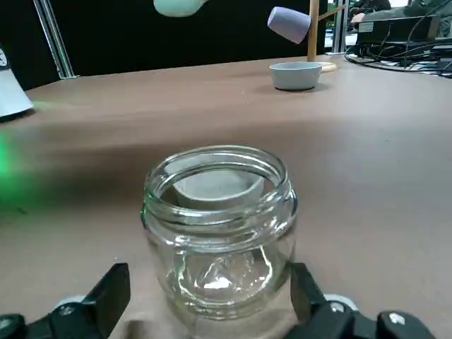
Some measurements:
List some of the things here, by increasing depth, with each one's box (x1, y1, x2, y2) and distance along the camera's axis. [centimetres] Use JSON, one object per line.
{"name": "clear glass jar", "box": [141, 145, 297, 319], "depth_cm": 15.8}
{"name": "white bowl", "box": [174, 170, 264, 210], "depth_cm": 19.7}
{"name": "white bowl", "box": [270, 61, 322, 90], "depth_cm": 57.7}
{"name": "white mug", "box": [268, 6, 311, 44], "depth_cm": 75.1}
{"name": "wooden mug tree", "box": [307, 0, 345, 61], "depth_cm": 81.6}

